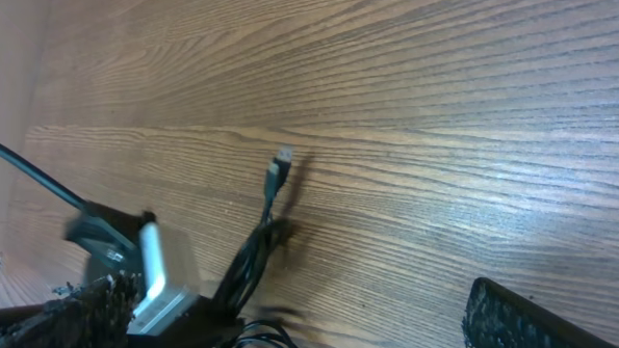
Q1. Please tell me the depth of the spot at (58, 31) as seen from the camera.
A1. 73.9 cm

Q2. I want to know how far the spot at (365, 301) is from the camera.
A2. 27.1 cm

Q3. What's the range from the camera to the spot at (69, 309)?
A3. 7.1 cm

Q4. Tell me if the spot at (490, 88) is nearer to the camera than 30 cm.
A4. yes

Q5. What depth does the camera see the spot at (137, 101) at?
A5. 50.4 cm

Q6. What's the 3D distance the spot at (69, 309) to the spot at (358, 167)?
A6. 23.9 cm

